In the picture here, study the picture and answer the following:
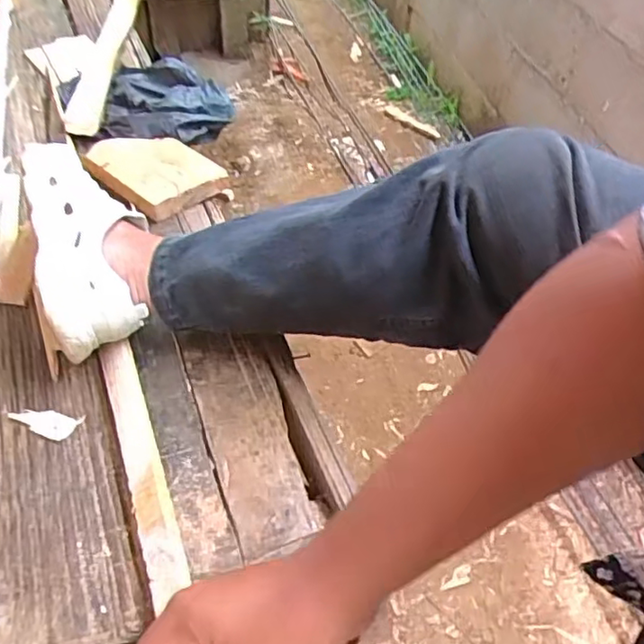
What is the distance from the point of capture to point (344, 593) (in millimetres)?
306

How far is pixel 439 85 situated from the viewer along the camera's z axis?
2493mm

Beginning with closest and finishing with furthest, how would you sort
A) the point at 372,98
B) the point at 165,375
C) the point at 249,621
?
the point at 249,621 → the point at 165,375 → the point at 372,98

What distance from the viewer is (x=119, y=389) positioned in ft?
2.091

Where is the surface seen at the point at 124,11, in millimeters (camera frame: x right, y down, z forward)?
(-376, -592, 1235)

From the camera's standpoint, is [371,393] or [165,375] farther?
[371,393]

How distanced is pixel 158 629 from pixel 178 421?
1.030 ft

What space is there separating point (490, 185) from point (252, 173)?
1471mm

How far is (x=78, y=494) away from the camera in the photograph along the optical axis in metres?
0.576

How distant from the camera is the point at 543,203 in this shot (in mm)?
515

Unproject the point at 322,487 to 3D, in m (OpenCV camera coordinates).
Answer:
(0.001, 0.155, 0.607)

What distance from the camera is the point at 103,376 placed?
649mm

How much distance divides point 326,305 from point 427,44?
7.992ft

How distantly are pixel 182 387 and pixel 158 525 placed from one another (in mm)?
164

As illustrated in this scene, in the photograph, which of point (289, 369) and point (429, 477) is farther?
point (289, 369)

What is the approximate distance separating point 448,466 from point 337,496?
0.991ft

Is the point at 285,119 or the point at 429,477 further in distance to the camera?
the point at 285,119

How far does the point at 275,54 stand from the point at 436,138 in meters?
0.801

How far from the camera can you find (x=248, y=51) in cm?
250.2

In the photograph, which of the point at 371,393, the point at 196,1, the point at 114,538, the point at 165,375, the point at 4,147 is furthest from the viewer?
the point at 196,1

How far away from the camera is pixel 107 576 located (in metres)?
0.526

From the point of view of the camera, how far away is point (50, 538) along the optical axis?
54.5 cm

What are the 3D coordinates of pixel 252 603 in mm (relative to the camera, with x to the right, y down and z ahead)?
(-33, 136, 311)
